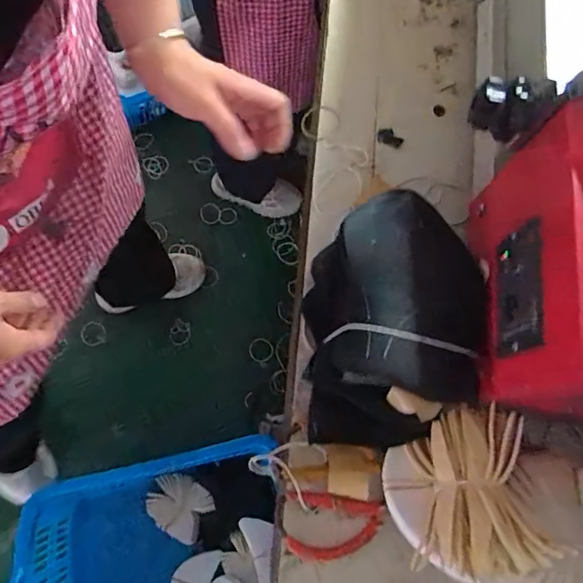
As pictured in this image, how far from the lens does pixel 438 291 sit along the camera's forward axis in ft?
1.349

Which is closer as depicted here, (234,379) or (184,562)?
(184,562)

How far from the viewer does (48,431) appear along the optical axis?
1.114 meters

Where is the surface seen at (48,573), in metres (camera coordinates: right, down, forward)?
(-0.474, 0.550, 0.965)

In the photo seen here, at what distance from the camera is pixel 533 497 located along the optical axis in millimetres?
397

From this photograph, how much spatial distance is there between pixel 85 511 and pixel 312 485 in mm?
880

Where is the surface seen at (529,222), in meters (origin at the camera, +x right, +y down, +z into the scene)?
(0.192, -0.056, 0.399)

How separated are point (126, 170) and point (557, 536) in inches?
24.91

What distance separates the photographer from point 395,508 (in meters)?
0.414

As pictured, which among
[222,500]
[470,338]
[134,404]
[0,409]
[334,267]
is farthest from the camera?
[134,404]

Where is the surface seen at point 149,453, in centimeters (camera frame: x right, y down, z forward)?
(-33.6, 38.4, 117.2)

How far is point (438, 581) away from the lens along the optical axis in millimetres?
429

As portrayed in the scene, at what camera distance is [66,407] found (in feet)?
3.809

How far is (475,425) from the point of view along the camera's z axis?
16.26 inches

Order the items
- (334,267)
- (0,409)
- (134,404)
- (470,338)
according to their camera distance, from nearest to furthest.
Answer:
(470,338)
(334,267)
(0,409)
(134,404)

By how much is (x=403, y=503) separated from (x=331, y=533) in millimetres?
68

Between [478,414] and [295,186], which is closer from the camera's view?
[478,414]

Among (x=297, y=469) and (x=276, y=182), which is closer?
(x=297, y=469)

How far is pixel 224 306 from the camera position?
129.1 centimetres

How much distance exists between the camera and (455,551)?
1.199 ft

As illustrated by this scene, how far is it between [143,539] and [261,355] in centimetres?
48.8

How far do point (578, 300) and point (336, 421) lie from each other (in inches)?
8.61

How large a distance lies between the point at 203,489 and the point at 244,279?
0.520 metres
